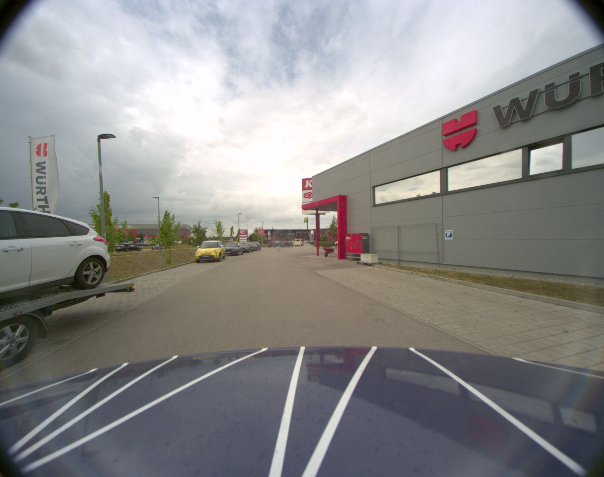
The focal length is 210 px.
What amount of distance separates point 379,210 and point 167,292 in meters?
10.8

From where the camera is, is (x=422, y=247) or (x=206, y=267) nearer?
(x=422, y=247)

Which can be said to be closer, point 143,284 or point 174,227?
point 143,284

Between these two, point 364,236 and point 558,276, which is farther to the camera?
point 364,236

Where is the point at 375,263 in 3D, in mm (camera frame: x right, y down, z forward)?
(3705, 1152, 10868)

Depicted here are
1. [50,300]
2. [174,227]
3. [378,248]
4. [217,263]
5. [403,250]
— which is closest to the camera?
[50,300]

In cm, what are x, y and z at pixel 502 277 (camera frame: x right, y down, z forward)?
(722, 131, 767)

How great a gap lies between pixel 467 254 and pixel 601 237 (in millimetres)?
3190

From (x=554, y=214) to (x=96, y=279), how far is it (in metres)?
12.2

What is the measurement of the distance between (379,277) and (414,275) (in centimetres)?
129

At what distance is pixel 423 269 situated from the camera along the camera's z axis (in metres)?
10.00

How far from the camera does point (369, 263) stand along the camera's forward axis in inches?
433

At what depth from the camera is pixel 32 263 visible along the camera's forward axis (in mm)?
3147

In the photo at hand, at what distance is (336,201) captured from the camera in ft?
46.8

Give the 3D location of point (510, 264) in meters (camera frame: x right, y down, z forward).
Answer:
(7.26, 0.81, 7.44)

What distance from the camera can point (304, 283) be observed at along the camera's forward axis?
7.79 m

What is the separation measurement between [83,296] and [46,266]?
95 cm

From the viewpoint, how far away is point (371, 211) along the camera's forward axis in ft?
41.2

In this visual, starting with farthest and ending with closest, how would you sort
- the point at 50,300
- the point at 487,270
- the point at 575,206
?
the point at 487,270 → the point at 575,206 → the point at 50,300

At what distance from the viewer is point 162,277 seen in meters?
10.4

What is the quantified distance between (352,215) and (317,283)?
7492mm

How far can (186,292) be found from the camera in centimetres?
710

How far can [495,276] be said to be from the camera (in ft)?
25.7
